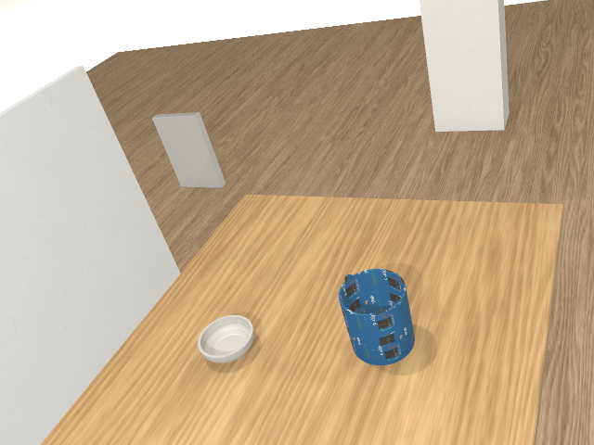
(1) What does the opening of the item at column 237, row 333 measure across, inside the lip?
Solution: 3 inches.
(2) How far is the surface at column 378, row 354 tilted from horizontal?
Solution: 89°.
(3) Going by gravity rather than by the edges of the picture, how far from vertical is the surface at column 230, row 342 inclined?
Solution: 90°.
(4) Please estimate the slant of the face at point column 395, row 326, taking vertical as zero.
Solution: 0°.
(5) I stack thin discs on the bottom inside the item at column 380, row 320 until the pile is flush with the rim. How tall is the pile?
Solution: 4 inches.
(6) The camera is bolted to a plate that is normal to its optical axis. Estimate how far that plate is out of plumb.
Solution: 33°.
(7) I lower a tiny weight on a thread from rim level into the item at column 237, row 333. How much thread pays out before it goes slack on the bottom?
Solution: 1 inch.
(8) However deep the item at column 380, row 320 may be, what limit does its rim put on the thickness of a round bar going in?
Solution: 3 inches.
